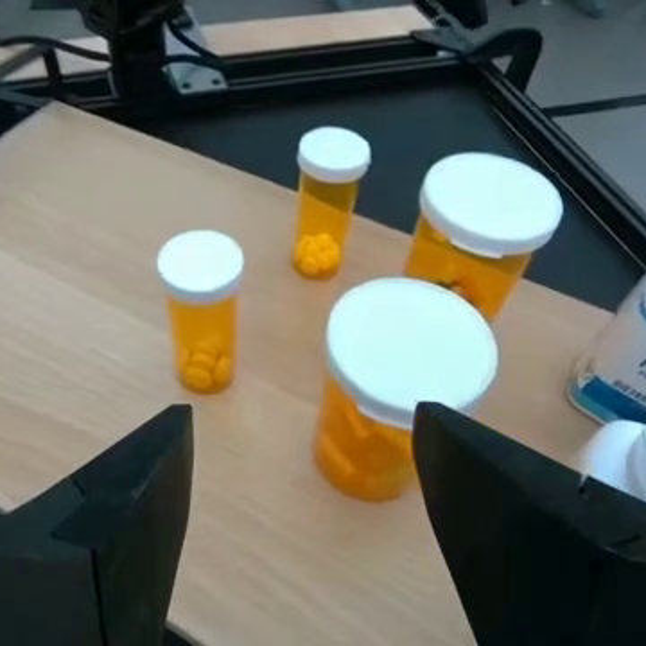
If the arm must approach the white cap at (413, 352) from the side without crossing over the small orange bottle at (201, 257) in the image, should it come from the left or right? Return JSON.
Answer:
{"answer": "right"}
In a left-right mirrored copy of the photo, which side of the small orange bottle at (201, 257) is the white cap at (413, 352) on, right or left? Return JSON.
Answer:
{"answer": "left"}
